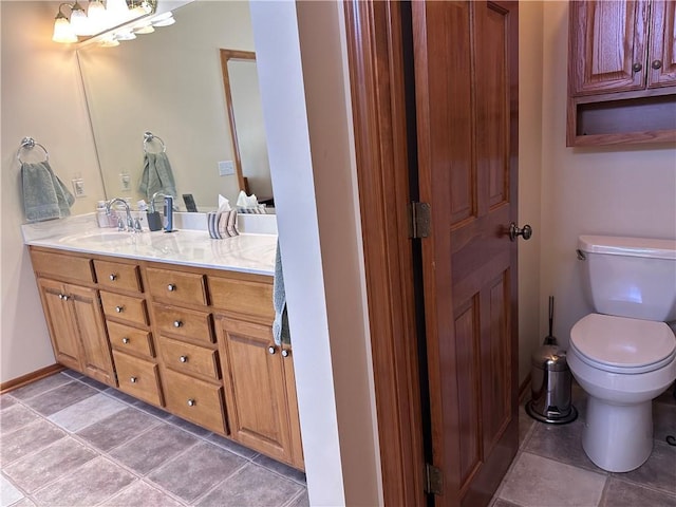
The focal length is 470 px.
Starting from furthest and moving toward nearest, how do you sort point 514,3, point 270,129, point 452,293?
point 514,3 → point 452,293 → point 270,129

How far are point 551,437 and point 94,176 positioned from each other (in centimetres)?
305

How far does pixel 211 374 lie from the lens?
6.22 feet

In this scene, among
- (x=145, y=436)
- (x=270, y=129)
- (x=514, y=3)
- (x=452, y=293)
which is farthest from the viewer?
(x=145, y=436)

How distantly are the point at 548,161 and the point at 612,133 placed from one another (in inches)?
10.9

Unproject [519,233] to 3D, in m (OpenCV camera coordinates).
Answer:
(0.62, -0.07, 1.61)

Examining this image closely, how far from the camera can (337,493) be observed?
1.14 metres

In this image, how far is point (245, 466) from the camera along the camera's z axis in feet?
6.37

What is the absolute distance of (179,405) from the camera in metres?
2.12

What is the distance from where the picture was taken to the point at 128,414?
2424 mm

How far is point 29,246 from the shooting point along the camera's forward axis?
111 inches

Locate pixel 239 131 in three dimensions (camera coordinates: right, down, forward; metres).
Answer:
(-0.50, -0.62, 2.37)

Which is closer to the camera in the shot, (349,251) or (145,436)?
(349,251)

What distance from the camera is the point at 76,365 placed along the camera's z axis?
2.79m

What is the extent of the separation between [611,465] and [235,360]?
4.73ft

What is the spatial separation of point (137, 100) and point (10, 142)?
747 millimetres

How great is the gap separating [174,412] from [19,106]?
201 centimetres

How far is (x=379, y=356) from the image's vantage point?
1.15 m

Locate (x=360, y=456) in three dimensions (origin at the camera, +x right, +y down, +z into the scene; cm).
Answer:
(6, 51, 118)

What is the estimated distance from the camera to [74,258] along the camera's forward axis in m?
2.46

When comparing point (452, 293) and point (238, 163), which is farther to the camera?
point (238, 163)

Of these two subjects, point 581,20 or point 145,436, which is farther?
point 145,436

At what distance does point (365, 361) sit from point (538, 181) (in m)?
1.41
